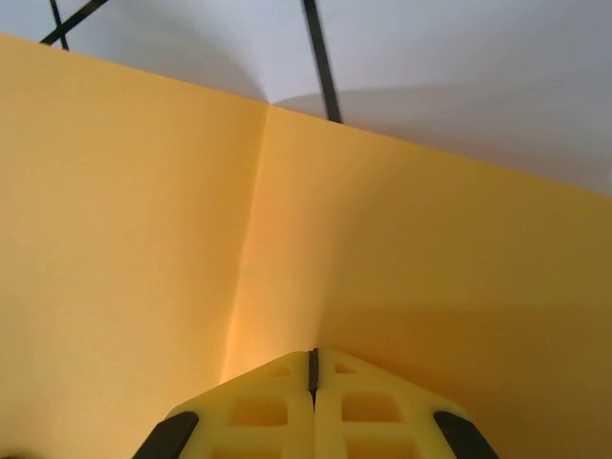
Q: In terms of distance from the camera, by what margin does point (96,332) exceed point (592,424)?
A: From the camera, point (96,332) is more distant than point (592,424) by 3.5 centimetres.
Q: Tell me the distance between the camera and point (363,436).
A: Along the camera's viewing axis, point (363,436) is 5.8 centimetres out.
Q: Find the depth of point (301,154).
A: Relative to the camera, point (301,154) sits at a depth of 9.8 centimetres.
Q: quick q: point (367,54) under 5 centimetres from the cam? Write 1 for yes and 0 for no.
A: 0
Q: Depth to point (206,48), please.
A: The scene depth at point (206,48) is 11.1 centimetres.
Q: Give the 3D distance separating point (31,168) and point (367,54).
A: A string stretched from point (31,168) to point (367,54) would measure 8.3 centimetres.
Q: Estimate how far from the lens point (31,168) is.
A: The z-distance from the camera to point (31,168) is 8.7 centimetres.
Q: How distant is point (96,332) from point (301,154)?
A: Straight-line distance, point (301,154) to point (96,332): 7.6 centimetres.
